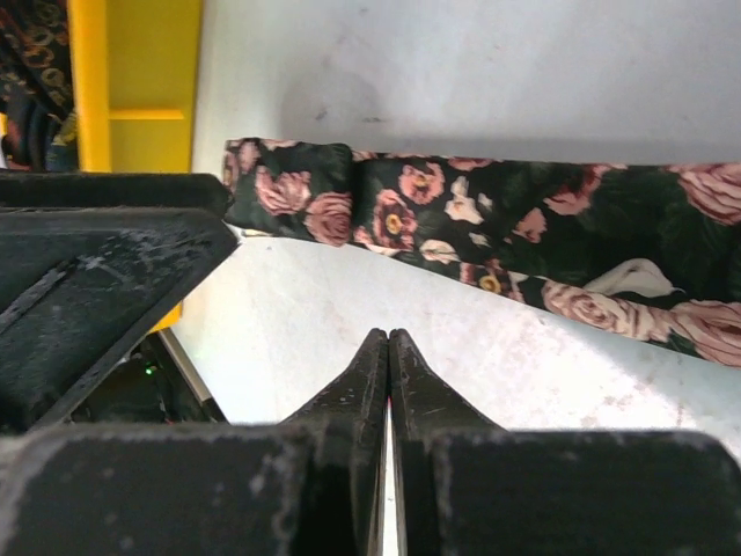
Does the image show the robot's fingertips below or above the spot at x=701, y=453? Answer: above
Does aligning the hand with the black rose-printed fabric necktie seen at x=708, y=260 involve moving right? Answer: yes
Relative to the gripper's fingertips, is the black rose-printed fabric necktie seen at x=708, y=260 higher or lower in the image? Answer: higher
